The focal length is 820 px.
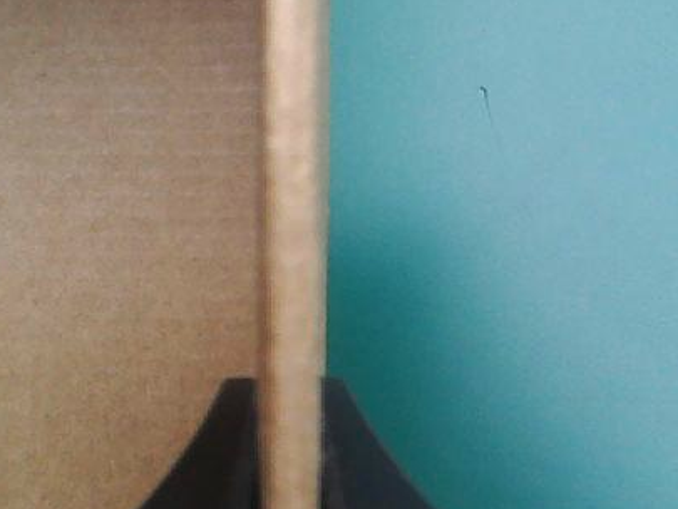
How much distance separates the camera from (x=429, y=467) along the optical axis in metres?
0.269

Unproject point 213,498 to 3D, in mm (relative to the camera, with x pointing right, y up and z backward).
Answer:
(-13, -25, -86)

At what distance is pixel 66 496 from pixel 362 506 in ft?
0.376

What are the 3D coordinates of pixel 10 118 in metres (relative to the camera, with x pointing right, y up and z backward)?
(-0.072, 0.030, -0.177)

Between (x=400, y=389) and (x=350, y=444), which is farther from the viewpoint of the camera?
(x=400, y=389)

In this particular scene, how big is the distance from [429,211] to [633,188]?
0.213 ft

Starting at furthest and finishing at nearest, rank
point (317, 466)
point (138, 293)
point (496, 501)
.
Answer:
point (496, 501)
point (138, 293)
point (317, 466)

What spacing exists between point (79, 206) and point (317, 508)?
0.114 meters

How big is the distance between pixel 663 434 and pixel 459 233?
86mm

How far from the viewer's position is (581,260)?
0.274 m

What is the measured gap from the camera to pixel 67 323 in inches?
7.05

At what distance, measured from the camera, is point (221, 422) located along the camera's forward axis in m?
0.102

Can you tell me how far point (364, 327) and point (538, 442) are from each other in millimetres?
65

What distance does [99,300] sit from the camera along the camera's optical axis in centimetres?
17.8

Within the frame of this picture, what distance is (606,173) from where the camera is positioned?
0.912 feet

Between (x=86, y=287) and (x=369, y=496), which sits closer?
(x=369, y=496)

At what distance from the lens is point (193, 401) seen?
0.576 feet

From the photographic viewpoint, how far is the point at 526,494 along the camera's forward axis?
262mm

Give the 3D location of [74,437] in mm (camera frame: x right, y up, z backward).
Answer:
(-58, -40, -179)

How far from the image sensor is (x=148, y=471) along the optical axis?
6.96 inches

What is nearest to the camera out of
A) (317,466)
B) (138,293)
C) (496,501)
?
(317,466)

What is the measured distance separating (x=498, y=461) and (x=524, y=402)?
0.79 inches
